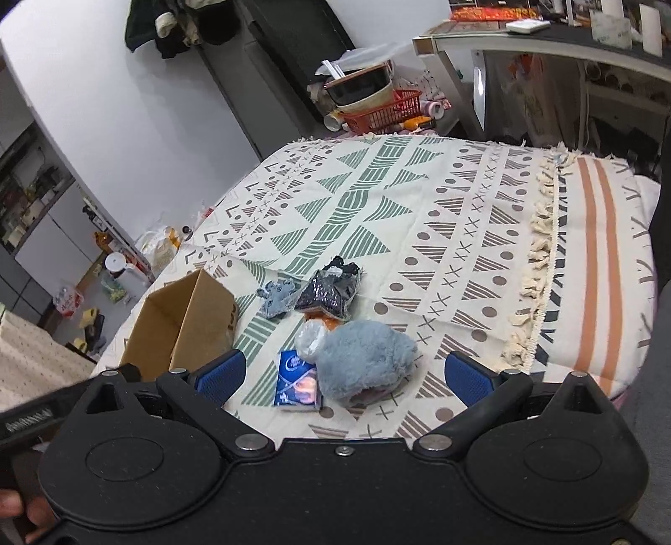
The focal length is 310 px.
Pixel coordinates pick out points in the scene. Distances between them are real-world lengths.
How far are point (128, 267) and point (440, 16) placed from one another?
1.688 m

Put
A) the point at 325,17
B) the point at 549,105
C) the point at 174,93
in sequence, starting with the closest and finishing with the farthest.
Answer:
the point at 549,105, the point at 325,17, the point at 174,93

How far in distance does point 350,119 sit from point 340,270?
46.0cm

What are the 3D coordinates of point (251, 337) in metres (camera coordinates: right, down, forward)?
(-0.130, 0.084, 0.418)

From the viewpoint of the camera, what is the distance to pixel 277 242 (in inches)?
21.53

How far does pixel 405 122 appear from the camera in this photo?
656mm

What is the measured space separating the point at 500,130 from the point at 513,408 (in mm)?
1022

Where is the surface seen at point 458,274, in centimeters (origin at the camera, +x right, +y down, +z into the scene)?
(13.7, -0.3, 36.4)

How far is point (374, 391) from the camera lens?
0.298 metres

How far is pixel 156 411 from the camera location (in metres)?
0.074

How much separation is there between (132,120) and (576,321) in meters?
1.694

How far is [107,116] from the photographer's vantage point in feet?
3.215

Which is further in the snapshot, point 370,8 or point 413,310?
point 370,8

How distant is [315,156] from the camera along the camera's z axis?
2.278 ft

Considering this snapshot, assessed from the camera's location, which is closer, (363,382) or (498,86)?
(363,382)

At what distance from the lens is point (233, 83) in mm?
1346

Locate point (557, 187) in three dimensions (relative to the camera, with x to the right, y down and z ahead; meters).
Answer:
(0.324, -0.137, 0.383)

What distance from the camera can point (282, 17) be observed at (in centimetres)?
66.6

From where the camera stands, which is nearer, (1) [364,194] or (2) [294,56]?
(1) [364,194]

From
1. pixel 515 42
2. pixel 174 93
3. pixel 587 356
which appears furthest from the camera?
pixel 174 93

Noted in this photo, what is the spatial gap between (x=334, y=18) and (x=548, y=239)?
3.302 ft

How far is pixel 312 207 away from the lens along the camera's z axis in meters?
0.570

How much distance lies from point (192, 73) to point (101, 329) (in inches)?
60.44
